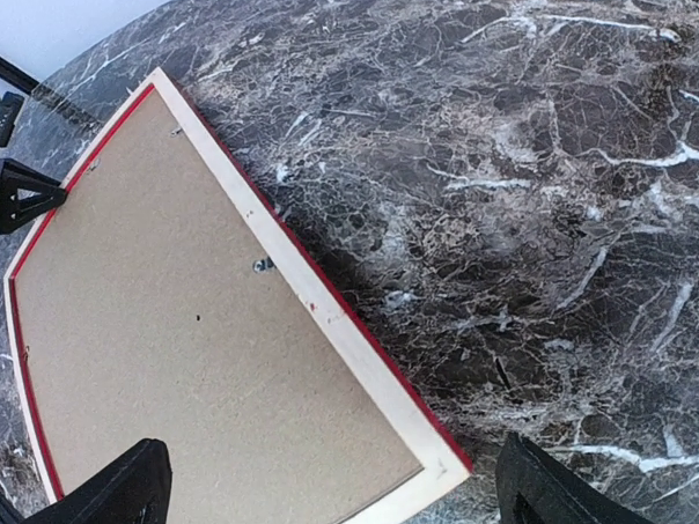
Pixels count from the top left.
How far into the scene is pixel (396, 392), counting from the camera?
Roughly 17.9 centimetres
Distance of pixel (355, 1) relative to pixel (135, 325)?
Roughly 32.1 centimetres
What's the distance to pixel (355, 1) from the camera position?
Roughly 29.3 centimetres
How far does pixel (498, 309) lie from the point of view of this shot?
Roughly 19.1 centimetres
